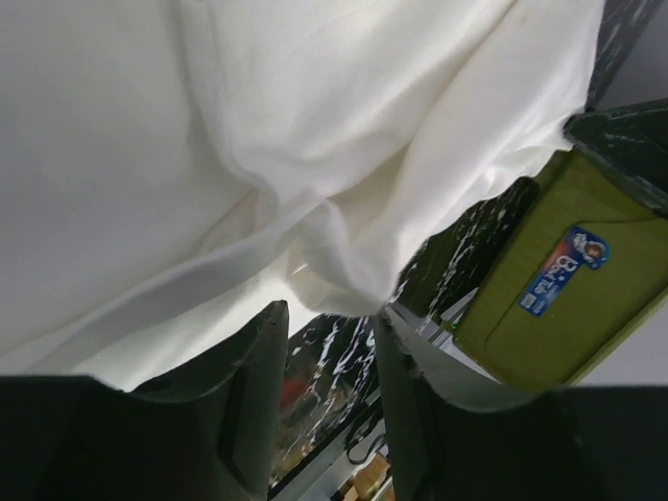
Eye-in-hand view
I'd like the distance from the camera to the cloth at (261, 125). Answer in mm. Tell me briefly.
102 mm from the camera.
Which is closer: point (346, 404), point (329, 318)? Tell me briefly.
Point (329, 318) is the nearer one.
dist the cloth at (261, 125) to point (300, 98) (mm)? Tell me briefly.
Estimated: 14 mm.
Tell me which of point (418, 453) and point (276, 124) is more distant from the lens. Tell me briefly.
Point (276, 124), by depth.
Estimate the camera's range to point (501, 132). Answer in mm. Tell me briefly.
Around 154 mm.
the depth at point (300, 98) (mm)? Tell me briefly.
About 107 mm.
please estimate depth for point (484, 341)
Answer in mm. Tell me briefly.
It's 534 mm away.
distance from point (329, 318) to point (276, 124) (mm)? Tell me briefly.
I'd say 159 mm.
